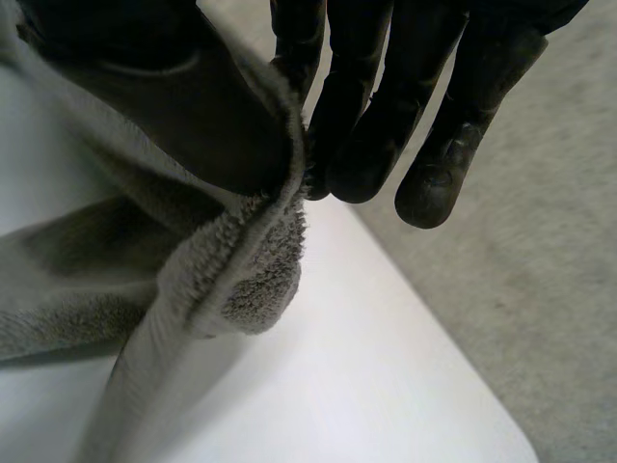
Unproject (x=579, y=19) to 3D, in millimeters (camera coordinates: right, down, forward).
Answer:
(400, -303, 548)

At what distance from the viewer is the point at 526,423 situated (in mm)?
645

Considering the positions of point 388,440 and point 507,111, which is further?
point 507,111

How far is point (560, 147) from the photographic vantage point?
577 millimetres

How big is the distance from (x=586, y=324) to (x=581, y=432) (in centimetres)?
18.1

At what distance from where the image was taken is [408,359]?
52.9cm

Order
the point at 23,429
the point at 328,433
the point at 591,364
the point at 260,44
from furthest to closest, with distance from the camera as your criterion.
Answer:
the point at 260,44, the point at 591,364, the point at 328,433, the point at 23,429

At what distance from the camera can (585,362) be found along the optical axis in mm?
594

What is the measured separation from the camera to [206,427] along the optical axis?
266mm

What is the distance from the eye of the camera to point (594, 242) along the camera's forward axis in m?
0.570

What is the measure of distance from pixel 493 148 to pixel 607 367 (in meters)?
0.382

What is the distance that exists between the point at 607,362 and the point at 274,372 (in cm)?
55.5

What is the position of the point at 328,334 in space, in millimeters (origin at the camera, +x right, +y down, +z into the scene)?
(26, 119, 426)

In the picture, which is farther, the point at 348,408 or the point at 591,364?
the point at 591,364

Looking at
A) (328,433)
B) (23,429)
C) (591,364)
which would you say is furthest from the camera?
(591,364)

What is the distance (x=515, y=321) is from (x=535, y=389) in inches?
4.64

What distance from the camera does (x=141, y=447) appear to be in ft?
0.765

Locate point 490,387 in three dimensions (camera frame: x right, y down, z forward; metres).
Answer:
(0.328, 0.282, 0.667)

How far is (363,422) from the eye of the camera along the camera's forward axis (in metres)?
0.379

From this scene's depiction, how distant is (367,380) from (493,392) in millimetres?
375

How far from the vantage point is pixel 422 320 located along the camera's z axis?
0.650 metres

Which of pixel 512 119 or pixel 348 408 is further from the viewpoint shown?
pixel 512 119

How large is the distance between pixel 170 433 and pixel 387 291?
43.6 centimetres
